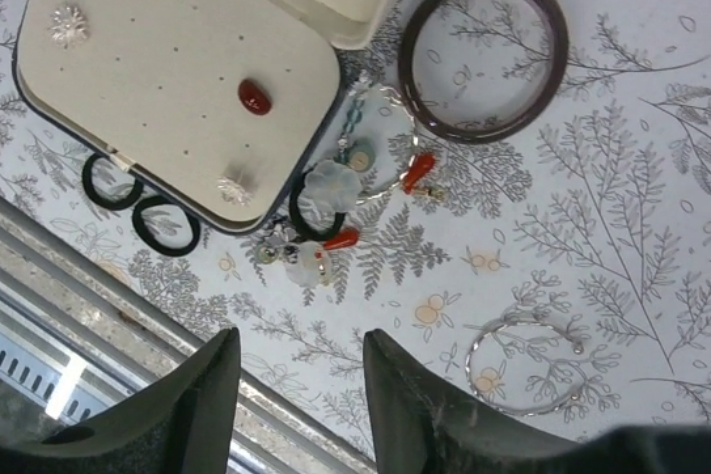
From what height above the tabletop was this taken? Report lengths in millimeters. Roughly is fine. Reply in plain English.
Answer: The camera is at 282 millimeters.
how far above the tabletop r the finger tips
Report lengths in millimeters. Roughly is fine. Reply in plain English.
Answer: The drop is 152 millimeters.
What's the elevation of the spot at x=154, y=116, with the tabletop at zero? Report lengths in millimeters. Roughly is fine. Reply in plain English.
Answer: Its height is 34 millimeters.
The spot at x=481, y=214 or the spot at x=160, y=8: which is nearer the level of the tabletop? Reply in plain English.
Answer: It's the spot at x=481, y=214.
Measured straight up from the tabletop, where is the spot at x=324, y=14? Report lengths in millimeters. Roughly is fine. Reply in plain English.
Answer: It's 33 millimeters up.
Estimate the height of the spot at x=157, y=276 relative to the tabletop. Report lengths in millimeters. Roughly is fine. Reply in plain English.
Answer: It's 0 millimeters up.
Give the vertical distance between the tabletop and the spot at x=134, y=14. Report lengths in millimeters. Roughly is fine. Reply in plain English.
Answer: It's 35 millimeters up.
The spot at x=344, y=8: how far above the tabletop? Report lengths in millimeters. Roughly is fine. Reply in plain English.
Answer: It's 37 millimeters up.
